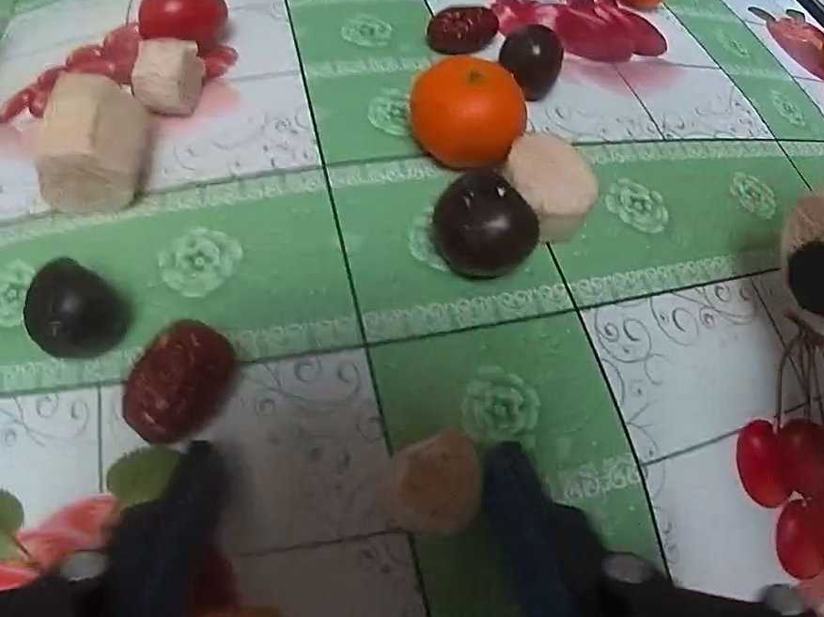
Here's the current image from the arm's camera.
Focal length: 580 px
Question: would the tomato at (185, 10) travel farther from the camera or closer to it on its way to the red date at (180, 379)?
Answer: closer

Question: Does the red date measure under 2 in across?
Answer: yes

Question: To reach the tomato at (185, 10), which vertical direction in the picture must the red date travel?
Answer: up

